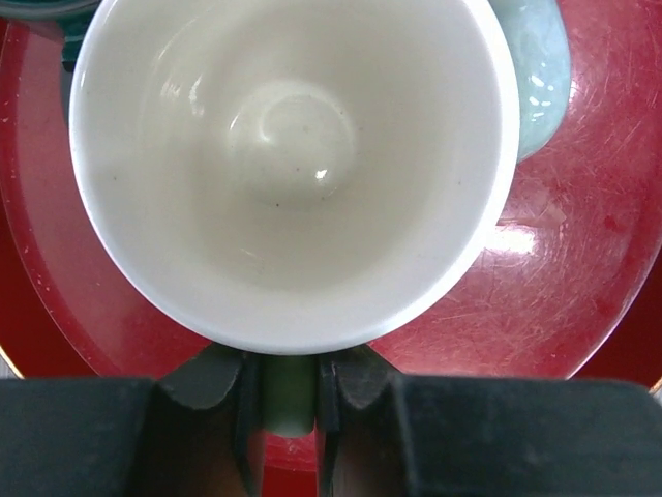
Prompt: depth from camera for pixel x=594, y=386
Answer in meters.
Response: Approximately 0.035 m.

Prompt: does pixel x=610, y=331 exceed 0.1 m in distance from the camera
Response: Yes.

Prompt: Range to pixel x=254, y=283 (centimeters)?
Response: Its depth is about 9.5 cm.

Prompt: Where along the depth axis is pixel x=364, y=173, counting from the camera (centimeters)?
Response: Roughly 11.6 cm from the viewpoint.

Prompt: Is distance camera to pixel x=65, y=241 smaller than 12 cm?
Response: No.

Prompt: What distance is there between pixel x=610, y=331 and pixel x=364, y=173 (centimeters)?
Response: I get 15.2 cm.

